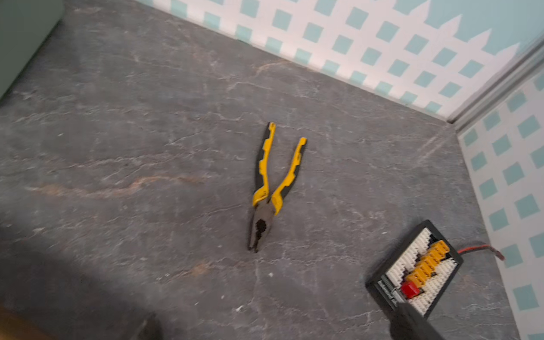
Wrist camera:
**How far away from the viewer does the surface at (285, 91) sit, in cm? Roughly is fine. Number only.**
49

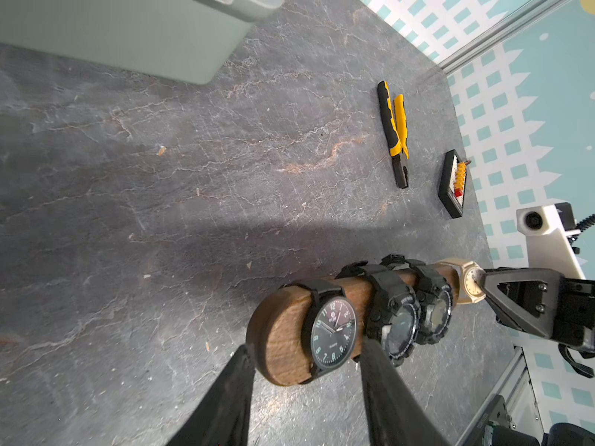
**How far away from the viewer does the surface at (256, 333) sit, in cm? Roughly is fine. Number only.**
14

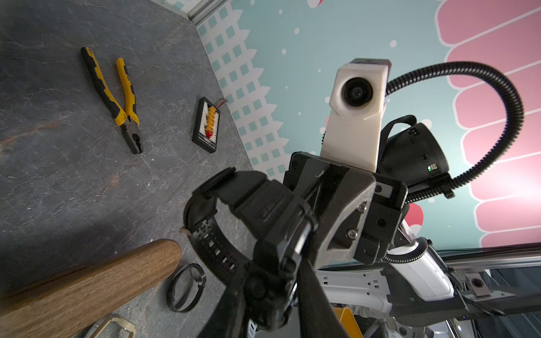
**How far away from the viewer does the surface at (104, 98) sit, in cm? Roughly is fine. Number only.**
32

